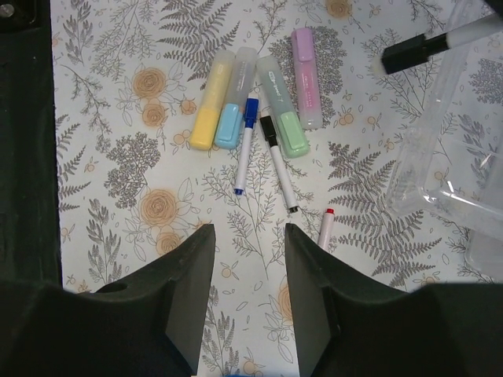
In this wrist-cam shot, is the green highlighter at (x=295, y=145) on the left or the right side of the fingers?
right
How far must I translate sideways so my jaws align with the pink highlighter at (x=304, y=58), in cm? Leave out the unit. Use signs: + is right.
5.7
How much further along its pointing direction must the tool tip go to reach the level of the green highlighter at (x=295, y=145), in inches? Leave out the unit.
6.1
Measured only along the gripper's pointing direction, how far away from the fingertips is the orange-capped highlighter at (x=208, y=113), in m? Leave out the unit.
0.189
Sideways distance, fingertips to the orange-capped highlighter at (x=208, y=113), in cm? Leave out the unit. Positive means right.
-4.5
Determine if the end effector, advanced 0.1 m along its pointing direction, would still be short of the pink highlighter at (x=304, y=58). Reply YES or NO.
YES
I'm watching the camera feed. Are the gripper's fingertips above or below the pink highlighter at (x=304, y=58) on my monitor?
below
